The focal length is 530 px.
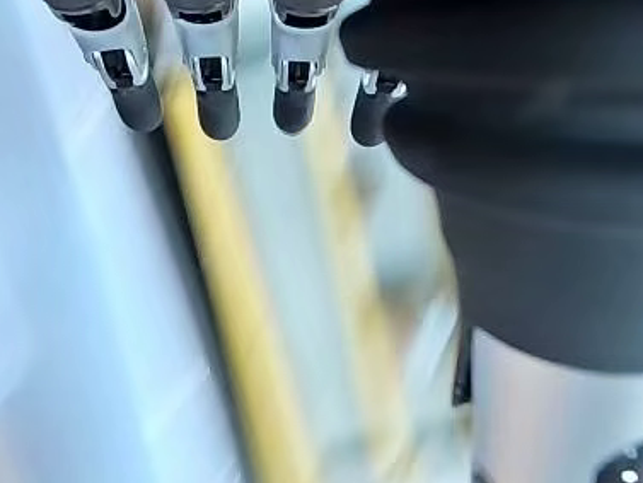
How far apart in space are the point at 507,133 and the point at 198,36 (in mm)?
105

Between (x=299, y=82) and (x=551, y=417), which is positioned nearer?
(x=551, y=417)

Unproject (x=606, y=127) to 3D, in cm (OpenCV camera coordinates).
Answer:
(2.6, -1.1, 5.5)

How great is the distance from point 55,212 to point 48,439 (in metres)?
0.095

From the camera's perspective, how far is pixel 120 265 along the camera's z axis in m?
0.249

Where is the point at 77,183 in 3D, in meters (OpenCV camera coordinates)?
(-0.111, -0.027, 0.230)

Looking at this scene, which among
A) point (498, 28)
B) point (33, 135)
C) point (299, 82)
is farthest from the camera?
point (33, 135)

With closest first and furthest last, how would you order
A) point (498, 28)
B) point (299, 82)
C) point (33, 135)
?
1. point (498, 28)
2. point (299, 82)
3. point (33, 135)

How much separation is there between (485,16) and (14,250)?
202 millimetres

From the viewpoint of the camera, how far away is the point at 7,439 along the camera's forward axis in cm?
18.7

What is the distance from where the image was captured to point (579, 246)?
60 millimetres

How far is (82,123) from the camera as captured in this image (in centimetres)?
23.4

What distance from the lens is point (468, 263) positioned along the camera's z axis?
0.070 meters

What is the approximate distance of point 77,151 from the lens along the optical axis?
0.231m

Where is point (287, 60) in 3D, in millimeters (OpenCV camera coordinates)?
(-10, -52, 154)

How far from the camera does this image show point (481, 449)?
0.083 meters

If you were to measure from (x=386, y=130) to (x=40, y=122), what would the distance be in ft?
0.640

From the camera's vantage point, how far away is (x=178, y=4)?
4.75 inches

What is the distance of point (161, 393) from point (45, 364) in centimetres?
7.3

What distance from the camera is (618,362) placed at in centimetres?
6.5

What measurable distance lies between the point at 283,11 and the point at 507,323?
10.0cm

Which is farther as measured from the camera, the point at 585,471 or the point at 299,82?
the point at 299,82
